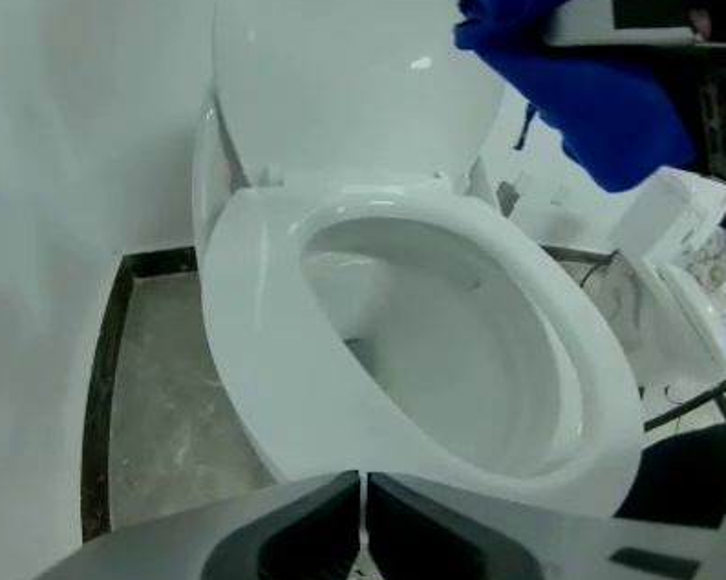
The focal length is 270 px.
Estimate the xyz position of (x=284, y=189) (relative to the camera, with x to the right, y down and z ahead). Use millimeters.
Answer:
(-89, -117, 308)

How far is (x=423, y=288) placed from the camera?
1.362ft

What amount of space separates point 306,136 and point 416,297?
0.883ft

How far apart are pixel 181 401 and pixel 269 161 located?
50.8 centimetres

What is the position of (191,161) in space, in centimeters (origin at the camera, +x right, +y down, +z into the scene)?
(-37.5, -29.6, 54.4)

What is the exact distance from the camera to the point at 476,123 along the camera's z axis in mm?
362

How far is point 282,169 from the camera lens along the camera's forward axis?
0.327m

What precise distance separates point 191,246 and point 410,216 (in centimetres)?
62.6

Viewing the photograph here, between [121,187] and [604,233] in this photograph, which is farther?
[604,233]

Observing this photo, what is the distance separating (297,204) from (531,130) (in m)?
0.802

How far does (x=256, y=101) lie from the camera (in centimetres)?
27.5

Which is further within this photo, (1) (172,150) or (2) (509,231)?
(1) (172,150)

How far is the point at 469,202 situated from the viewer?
386mm

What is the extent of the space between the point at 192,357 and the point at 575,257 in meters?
1.696

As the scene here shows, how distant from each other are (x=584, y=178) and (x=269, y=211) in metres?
1.184

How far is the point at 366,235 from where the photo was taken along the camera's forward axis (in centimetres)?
36.1

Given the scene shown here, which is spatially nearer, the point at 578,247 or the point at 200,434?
the point at 200,434

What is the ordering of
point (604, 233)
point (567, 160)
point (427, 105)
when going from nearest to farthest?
1. point (427, 105)
2. point (567, 160)
3. point (604, 233)

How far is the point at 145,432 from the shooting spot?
43.0 cm

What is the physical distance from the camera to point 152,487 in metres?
0.365

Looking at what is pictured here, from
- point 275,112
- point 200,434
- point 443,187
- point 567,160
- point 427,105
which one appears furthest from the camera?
point 567,160

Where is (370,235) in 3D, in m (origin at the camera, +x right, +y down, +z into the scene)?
(0.009, -0.072, 0.362)

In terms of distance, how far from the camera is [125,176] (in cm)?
50.1
